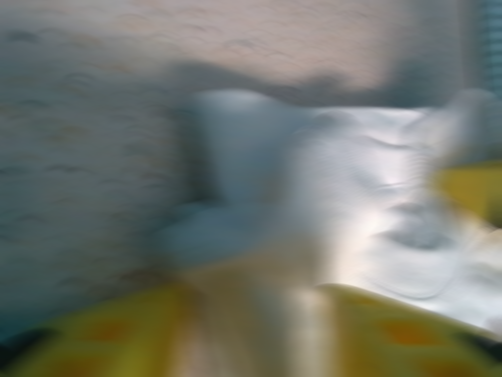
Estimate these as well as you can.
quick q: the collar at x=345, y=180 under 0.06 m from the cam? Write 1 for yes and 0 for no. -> 0
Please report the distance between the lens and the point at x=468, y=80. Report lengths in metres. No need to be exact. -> 0.38
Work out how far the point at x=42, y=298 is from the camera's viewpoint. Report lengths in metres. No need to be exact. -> 0.08
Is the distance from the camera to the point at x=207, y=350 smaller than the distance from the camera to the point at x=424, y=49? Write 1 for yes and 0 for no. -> 1
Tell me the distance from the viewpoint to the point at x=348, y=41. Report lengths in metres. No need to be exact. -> 0.18
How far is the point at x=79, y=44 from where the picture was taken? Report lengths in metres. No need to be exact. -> 0.08
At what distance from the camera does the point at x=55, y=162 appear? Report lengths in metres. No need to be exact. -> 0.08
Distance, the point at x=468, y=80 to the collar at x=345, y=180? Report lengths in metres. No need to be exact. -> 0.38
